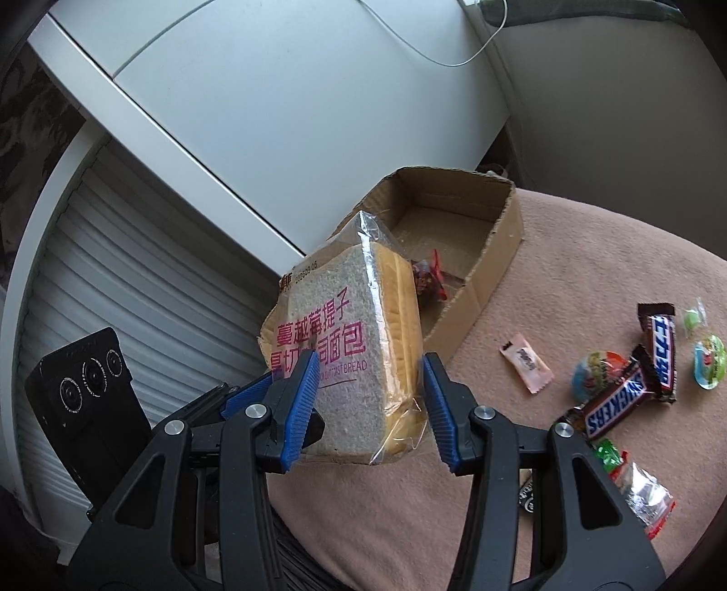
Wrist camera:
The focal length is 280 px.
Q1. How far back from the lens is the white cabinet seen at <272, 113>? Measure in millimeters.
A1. About 263 mm.

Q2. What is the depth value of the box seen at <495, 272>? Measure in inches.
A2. The camera is 8.0 in from the box seen at <495, 272>.

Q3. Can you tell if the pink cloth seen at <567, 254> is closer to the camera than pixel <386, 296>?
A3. No

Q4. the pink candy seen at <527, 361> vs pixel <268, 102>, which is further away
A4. Pixel <268, 102>, I'd say.

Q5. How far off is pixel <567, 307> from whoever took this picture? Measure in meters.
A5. Roughly 0.183 m.

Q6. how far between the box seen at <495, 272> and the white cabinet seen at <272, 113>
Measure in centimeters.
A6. About 28.5 cm apart.

